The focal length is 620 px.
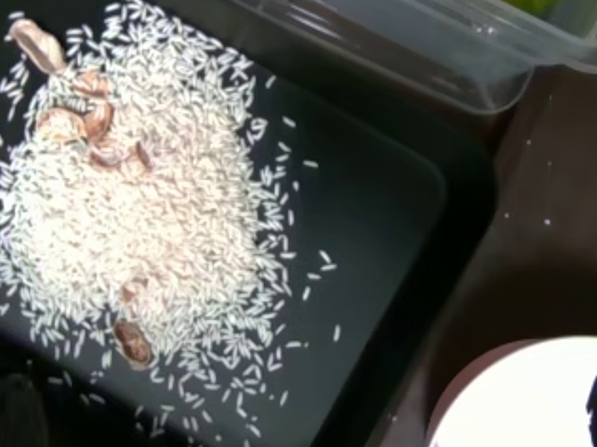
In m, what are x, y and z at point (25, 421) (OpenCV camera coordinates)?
(-0.040, 0.029, 0.092)

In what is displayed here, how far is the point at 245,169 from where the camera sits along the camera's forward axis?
26.9 cm

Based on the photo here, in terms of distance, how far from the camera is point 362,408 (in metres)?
0.26

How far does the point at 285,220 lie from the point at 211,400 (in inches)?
3.32

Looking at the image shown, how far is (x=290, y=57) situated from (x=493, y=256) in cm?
12.5

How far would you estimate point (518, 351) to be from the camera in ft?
0.86

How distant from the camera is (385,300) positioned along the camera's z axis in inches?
10.73

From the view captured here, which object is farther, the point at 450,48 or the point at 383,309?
the point at 383,309

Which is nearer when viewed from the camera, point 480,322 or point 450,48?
point 450,48

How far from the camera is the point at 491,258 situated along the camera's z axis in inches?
10.79

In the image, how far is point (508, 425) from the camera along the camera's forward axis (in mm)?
277

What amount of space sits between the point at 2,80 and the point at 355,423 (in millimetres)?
211

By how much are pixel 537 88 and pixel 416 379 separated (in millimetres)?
141

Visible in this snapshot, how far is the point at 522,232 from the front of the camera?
0.899ft

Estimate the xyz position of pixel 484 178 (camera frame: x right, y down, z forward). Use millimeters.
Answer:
(76, -18, 250)

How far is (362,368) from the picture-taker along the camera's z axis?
27.1 centimetres

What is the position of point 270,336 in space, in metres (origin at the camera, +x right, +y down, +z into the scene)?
(-0.012, 0.049, 0.272)

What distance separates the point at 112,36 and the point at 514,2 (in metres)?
0.17

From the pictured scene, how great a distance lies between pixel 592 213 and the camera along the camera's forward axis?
0.900ft

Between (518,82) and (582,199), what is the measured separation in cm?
6.1
